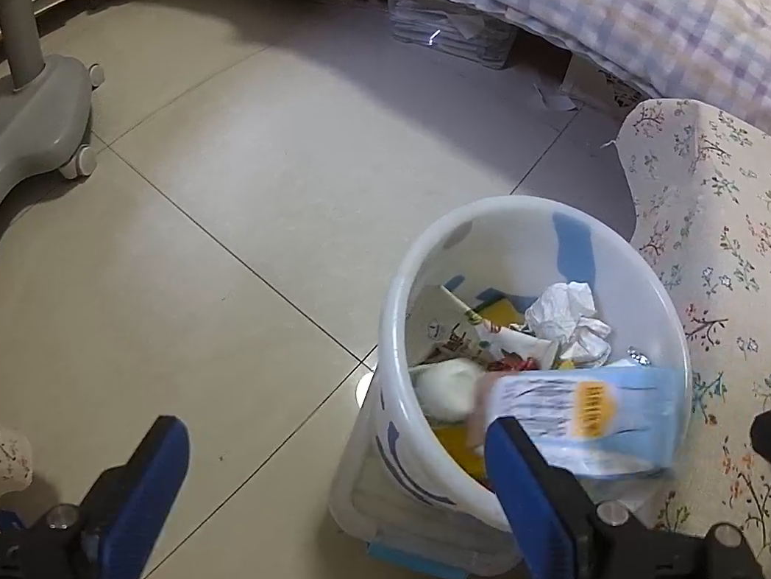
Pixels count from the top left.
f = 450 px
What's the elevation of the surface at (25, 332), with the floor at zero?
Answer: 0.0 cm
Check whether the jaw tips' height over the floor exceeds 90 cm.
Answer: no
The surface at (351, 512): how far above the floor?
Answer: 12.5 cm
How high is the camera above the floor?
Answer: 49.6 cm
